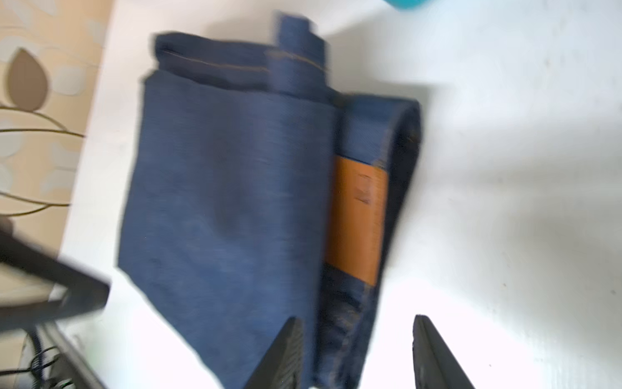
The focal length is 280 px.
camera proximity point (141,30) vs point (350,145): Point (350,145).
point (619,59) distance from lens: 10.3 centimeters.
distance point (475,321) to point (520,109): 10.6 centimeters.
